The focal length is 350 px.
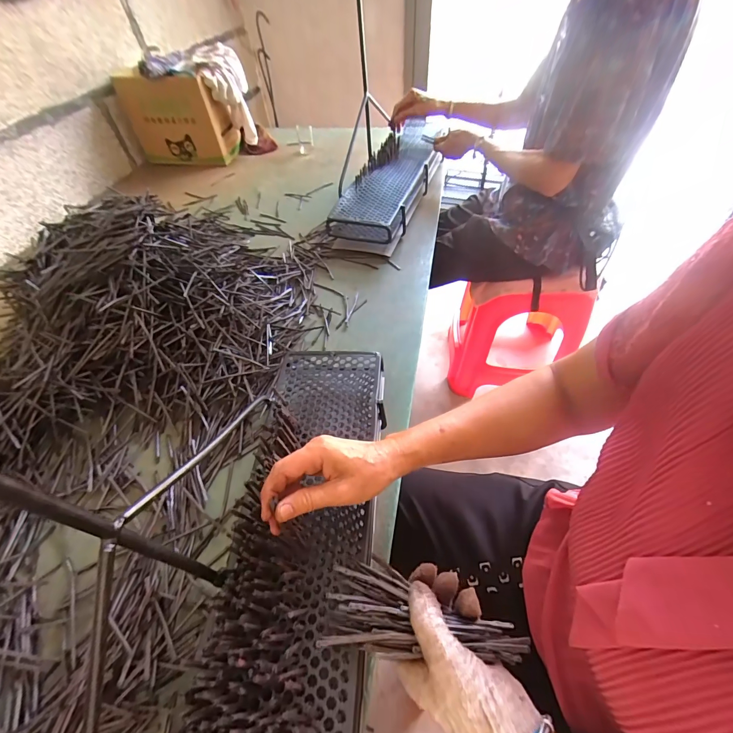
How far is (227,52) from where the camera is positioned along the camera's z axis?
3.535ft

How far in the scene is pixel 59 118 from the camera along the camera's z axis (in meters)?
1.012

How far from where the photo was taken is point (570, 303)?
956 mm

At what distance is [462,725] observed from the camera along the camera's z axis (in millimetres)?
238

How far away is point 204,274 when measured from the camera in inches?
23.87

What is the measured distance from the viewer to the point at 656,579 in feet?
0.701

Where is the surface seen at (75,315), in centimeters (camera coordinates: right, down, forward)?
(-45.4, -8.0, 54.9)

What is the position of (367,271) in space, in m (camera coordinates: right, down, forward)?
(0.002, -0.212, 0.785)

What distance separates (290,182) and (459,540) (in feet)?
3.764

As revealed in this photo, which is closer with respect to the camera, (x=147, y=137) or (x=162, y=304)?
(x=162, y=304)

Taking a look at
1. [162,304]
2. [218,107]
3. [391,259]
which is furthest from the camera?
[218,107]

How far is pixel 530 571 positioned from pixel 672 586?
200 mm

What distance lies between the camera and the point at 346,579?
328 millimetres

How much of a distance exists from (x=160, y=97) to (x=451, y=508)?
140.7 cm

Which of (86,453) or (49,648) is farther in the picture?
(86,453)

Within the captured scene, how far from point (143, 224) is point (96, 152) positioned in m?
0.797

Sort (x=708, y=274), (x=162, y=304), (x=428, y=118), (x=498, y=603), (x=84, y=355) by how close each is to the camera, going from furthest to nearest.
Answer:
(x=428, y=118) → (x=162, y=304) → (x=84, y=355) → (x=498, y=603) → (x=708, y=274)

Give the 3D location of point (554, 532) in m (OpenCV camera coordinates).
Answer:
(0.211, 0.186, 0.395)

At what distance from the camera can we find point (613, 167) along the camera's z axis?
0.686m

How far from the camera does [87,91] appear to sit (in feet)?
3.505

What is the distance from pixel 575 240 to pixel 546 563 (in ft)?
2.420

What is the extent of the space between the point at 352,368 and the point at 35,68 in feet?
4.023
